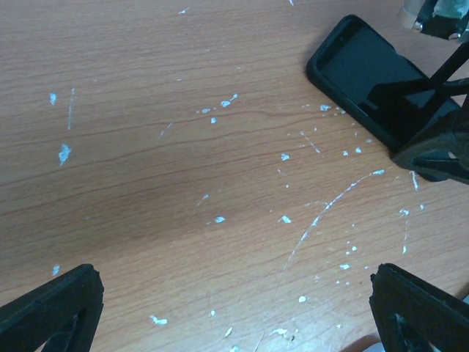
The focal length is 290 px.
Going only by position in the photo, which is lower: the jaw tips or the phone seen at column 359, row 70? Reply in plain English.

The jaw tips are lower in the photo.

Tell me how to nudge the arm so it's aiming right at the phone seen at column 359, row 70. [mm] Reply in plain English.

That's 102mm right and 53mm up.

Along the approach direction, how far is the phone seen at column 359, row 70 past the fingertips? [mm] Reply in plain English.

180mm in the pointing direction.

